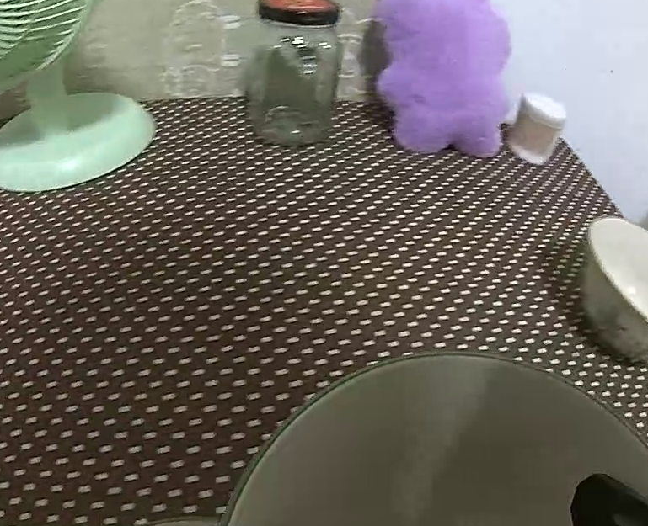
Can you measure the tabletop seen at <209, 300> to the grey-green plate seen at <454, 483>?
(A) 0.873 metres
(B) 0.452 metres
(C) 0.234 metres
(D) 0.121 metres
C

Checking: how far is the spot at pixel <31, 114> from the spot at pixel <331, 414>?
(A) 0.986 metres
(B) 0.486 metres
B

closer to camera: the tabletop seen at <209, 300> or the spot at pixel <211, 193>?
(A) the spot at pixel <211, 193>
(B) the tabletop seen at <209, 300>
B

